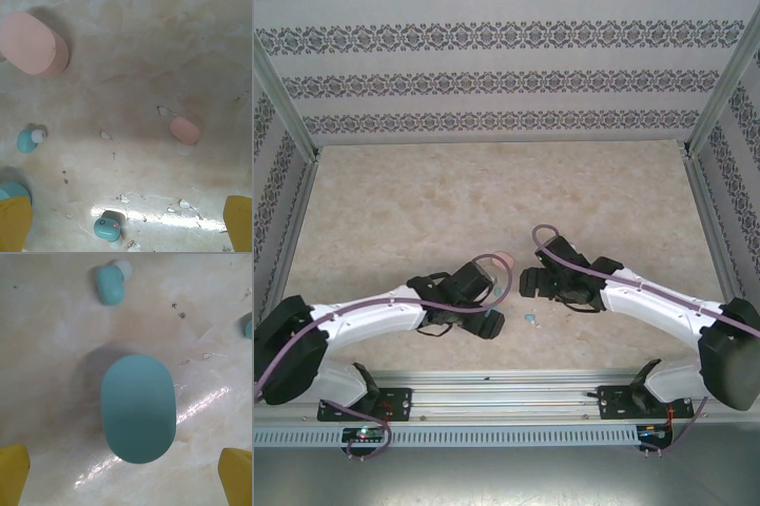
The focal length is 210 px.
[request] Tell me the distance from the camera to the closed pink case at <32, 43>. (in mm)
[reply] 159
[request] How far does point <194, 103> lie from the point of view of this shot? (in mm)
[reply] 152
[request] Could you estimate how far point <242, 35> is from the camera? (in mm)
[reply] 142
